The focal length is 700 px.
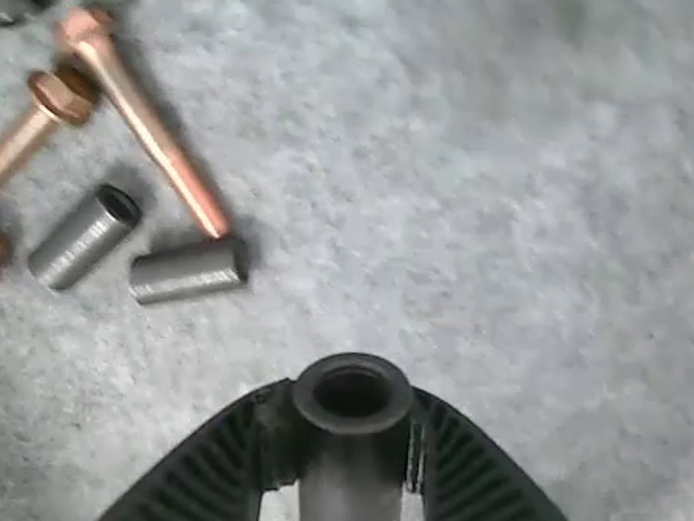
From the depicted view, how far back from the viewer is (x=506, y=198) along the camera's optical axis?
0.710ft

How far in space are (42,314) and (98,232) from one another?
48 mm

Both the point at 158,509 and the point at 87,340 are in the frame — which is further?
the point at 87,340

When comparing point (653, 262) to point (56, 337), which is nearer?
point (653, 262)

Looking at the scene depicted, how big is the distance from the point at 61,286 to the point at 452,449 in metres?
0.157

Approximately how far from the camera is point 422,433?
0.118 metres

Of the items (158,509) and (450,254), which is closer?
(158,509)

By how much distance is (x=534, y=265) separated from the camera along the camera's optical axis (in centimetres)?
22.2

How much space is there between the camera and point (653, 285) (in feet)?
0.723

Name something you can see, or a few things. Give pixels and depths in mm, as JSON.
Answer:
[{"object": "grey carpet", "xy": [625, 152], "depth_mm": 208}, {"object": "black sleeve", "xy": [345, 506], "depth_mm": 121}]

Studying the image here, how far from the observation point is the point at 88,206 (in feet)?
0.705

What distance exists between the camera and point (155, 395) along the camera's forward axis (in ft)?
0.820

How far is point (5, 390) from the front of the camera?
25.5 cm

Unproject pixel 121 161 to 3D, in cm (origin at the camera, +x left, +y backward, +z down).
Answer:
(7.0, -22.5, -3.1)

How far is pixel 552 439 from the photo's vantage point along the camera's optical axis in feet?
0.793

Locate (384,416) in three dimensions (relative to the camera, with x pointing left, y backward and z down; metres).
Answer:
(-0.006, -0.115, 0.026)

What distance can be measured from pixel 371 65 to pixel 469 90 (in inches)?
1.17

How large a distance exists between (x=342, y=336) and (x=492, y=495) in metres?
0.140
